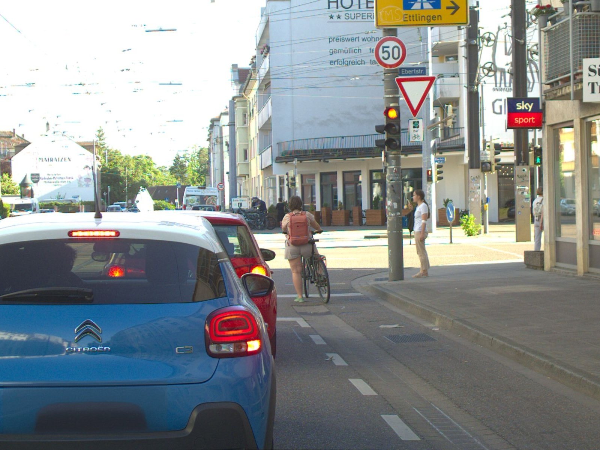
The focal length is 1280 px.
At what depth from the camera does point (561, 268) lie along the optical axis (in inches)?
913

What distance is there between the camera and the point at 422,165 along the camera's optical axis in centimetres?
6862

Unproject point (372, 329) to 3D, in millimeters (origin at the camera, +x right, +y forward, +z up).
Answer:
(902, 16016, -1297)

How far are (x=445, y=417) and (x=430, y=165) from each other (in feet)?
195

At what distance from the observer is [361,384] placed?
1109 centimetres

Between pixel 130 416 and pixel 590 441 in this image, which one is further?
pixel 590 441

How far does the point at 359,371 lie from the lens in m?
12.0

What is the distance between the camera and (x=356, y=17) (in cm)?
7402

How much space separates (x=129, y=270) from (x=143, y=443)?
785mm

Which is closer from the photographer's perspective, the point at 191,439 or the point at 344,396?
the point at 191,439

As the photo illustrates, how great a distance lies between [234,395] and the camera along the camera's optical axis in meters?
5.65

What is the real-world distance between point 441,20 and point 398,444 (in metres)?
15.8

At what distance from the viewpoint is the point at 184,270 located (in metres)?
5.64

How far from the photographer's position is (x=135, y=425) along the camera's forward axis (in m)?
5.56

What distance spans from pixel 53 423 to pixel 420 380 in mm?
6403

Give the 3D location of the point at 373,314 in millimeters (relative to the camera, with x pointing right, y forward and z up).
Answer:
(1028, 17997, -1248)

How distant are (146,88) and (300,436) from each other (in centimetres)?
3810

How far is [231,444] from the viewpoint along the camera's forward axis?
5.68 metres

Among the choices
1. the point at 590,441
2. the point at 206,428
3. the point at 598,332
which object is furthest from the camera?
the point at 598,332

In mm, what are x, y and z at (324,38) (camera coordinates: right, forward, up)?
(1439, 73841, 10662)

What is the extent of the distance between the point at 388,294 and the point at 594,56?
506cm

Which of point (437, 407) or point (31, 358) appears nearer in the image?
point (31, 358)

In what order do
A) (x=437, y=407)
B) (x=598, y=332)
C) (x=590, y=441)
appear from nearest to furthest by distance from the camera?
1. (x=590, y=441)
2. (x=437, y=407)
3. (x=598, y=332)
